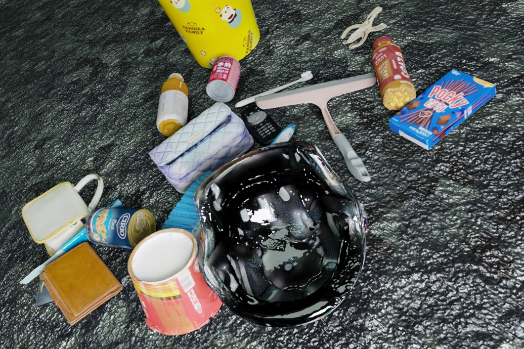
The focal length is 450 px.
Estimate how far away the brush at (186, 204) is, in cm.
82.7
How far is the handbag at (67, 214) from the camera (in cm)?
96.3
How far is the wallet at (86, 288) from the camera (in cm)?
81.5
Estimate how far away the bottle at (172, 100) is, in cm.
106.2
